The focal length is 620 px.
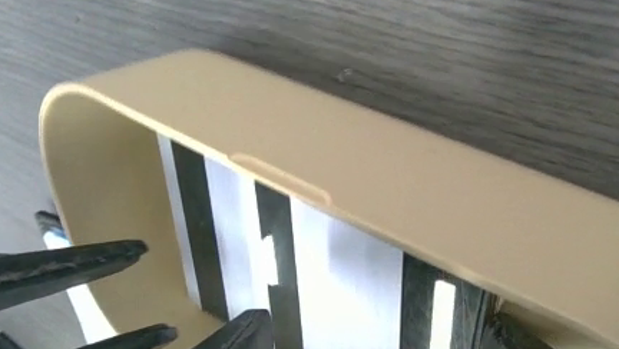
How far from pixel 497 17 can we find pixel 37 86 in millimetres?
212

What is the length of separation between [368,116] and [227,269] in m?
0.084

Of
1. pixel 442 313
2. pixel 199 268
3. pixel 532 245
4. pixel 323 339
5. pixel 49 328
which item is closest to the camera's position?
pixel 532 245

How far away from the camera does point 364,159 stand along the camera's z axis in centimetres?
12.0

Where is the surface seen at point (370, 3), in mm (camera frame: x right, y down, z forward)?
(14, -37, 138)

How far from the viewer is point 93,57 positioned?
0.231m

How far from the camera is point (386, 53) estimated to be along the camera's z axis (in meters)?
0.141

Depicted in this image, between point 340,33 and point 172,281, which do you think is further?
point 172,281

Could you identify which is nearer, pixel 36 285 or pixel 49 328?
pixel 36 285

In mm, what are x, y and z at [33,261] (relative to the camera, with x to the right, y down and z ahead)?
(-69, 22, 163)

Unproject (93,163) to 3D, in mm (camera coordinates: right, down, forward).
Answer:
(-62, -2, 192)

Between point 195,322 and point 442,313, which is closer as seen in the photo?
point 442,313

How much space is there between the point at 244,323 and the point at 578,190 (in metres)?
0.074

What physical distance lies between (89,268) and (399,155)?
0.094m

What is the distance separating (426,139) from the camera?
0.127m

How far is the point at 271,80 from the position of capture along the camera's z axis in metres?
0.154

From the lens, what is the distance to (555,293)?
8.7 cm

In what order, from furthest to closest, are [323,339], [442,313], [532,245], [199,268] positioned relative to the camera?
[199,268] > [323,339] > [442,313] > [532,245]

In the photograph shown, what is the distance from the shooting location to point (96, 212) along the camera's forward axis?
198 millimetres

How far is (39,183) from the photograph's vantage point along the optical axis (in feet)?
1.057

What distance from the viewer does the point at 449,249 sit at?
0.313 feet

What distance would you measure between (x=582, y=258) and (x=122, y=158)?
14.3 centimetres

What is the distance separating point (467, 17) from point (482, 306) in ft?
0.202
